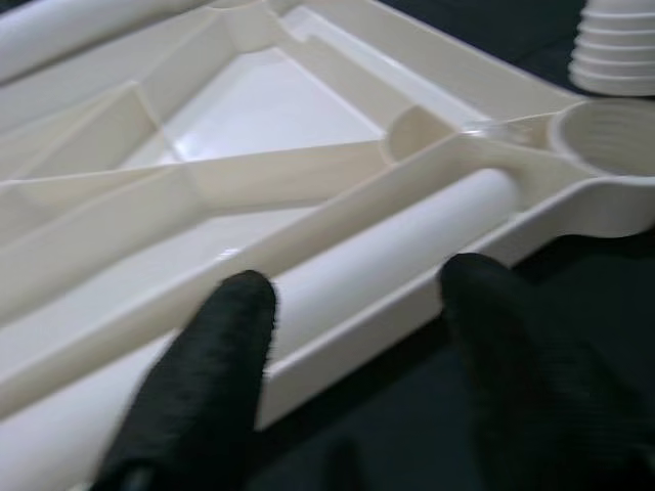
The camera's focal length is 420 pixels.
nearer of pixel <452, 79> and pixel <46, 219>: pixel <46, 219>
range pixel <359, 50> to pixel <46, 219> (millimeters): 219
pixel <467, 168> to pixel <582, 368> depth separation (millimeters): 118
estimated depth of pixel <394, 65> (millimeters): 270
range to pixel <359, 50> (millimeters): 290
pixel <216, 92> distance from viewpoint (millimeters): 287
